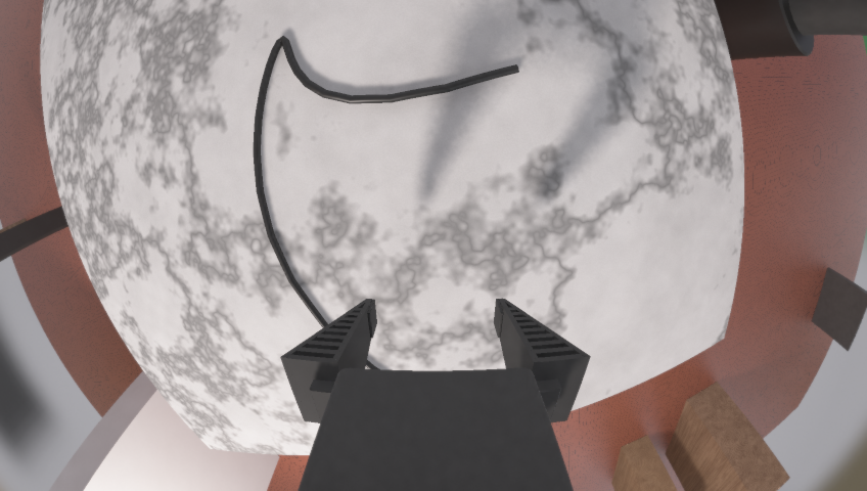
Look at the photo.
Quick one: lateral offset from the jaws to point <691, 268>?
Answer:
Just about 22.0 centimeters right.
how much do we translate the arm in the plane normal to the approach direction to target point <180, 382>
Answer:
Slide 29.8 centimeters left and 14.8 centimeters down.
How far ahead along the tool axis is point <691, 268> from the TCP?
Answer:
Point <691, 268>: 4.2 centimeters.
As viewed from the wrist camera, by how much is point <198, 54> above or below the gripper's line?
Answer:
Nudge it 16.7 centimeters up.
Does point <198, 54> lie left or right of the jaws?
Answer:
Going by the photo, left.
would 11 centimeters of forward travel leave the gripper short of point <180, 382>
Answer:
no
